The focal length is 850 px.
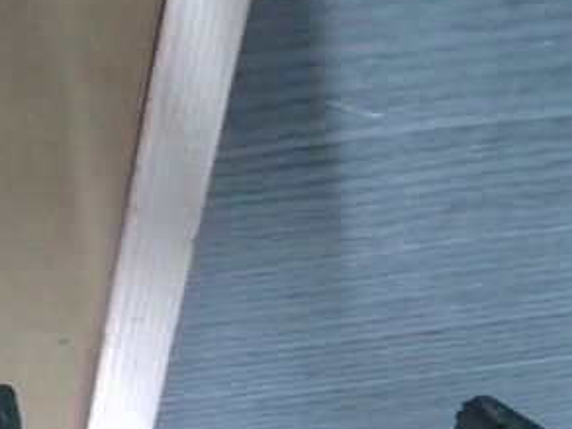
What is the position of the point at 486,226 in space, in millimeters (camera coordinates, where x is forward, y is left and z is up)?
(205, -48, -3)

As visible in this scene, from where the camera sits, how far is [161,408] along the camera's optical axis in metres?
0.21

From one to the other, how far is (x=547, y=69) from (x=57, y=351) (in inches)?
5.16

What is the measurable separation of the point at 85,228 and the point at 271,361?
0.06 m

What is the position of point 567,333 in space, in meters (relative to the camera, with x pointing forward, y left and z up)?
(0.217, -0.072, -0.031)

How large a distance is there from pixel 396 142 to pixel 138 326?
7.4 cm

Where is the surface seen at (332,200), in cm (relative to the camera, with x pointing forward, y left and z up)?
(19.9, -1.1, 0.3)

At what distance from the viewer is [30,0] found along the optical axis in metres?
0.18

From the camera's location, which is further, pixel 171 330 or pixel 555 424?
pixel 555 424

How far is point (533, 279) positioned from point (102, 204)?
0.348 feet

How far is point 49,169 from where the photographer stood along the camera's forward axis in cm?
19.0

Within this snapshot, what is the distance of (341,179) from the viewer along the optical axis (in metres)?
0.20

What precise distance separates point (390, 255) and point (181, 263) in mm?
50

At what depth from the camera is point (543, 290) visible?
212 mm

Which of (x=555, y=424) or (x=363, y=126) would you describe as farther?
(x=555, y=424)

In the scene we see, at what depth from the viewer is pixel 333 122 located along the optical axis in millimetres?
193

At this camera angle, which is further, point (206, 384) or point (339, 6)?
point (206, 384)

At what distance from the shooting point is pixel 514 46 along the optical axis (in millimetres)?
192

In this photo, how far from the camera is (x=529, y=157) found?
0.20 meters

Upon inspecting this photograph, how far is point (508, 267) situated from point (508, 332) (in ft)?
0.06

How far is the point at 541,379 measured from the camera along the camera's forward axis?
0.22 m
